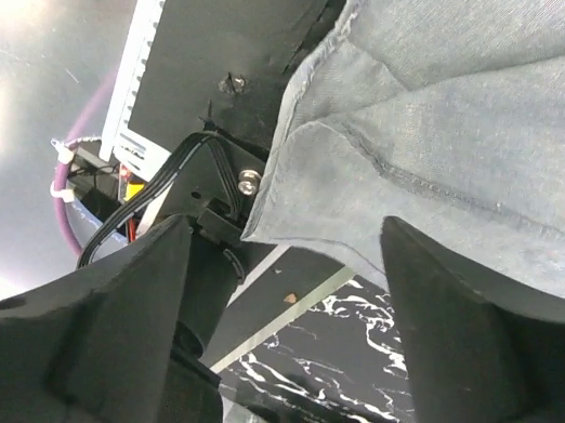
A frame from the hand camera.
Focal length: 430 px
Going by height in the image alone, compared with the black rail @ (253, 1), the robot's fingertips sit lower.
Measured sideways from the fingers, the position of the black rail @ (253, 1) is 1.2 cm left.
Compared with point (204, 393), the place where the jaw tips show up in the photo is higher.
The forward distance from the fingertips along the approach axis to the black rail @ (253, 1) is 7.5 cm.
